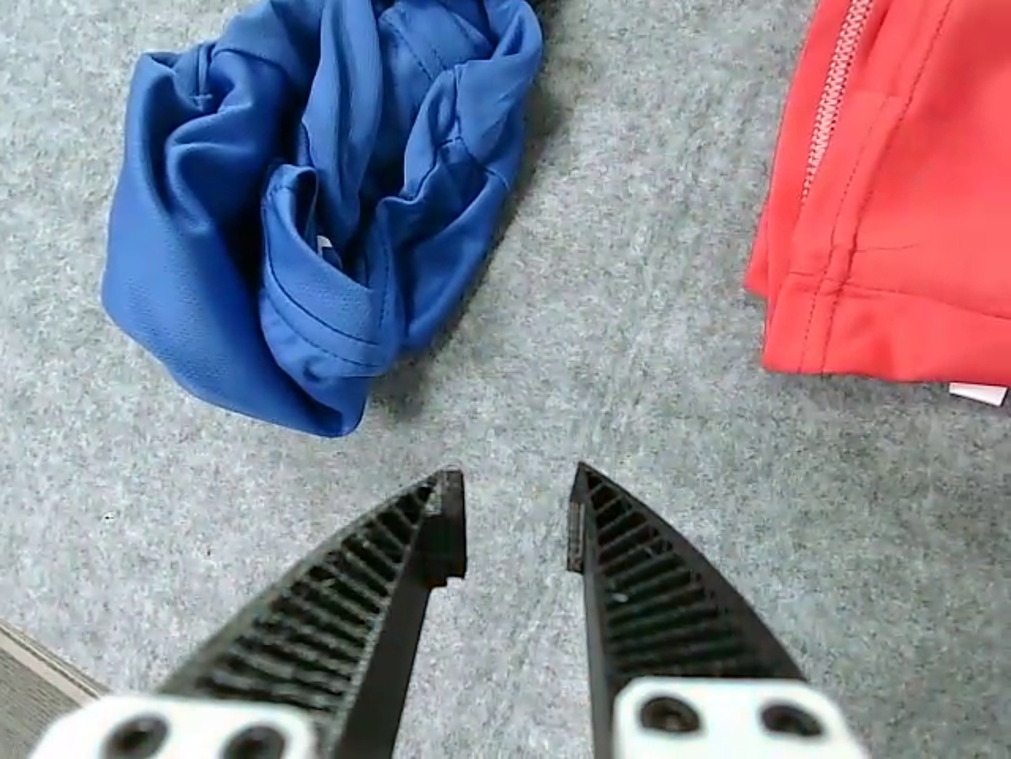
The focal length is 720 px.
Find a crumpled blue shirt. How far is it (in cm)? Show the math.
Location: (318, 207)
Opposite edges: (123, 159), (497, 232)
Size in the image = sqrt((497 - 123)**2 + (232 - 159)**2) = 381 px
Real size ~ 12.4 cm
Distance from the camera = focal length * real size / size in the image = 720 * 12.4 / 381 = 23.4 cm
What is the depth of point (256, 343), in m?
0.224
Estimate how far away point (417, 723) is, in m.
0.267
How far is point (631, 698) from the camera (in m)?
0.076
